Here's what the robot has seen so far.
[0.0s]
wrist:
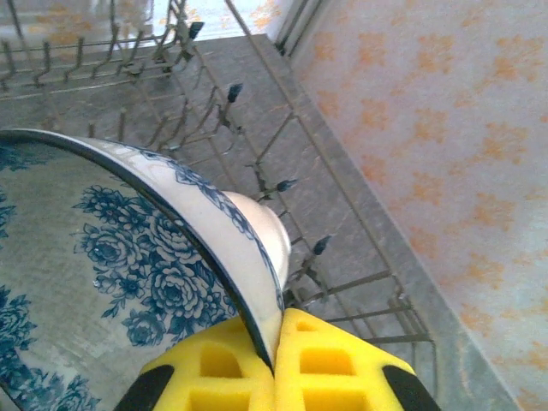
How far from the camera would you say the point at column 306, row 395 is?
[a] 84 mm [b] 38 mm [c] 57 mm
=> [c]
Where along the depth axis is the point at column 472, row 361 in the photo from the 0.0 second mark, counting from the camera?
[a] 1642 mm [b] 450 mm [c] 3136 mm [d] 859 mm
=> [b]
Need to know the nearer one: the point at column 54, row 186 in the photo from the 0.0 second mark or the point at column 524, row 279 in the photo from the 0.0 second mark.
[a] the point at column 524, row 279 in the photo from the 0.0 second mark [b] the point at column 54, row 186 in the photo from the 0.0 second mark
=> [b]
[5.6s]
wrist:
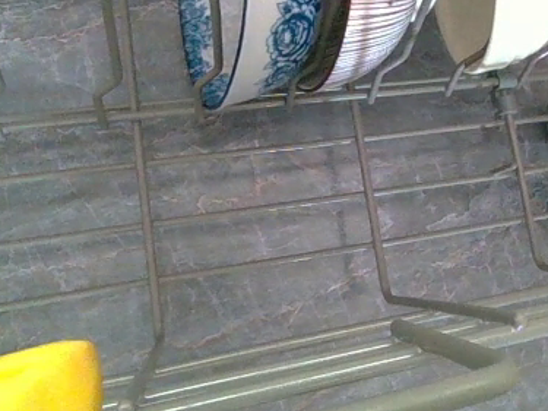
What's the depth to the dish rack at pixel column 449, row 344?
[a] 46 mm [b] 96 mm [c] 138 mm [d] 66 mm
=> [c]
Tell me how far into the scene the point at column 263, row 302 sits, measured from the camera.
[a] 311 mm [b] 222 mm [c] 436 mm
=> [a]
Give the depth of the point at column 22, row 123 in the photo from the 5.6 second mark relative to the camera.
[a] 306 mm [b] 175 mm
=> [a]
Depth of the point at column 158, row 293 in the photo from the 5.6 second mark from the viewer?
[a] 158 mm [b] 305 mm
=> [b]
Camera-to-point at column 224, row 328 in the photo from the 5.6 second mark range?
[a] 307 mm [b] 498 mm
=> [a]
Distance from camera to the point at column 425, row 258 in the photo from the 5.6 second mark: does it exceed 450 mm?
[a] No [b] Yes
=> [a]
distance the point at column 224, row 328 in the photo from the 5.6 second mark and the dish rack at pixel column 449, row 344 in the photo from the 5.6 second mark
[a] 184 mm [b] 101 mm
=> [a]
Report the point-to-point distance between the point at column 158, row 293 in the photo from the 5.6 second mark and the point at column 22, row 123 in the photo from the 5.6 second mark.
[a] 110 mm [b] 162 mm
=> [a]
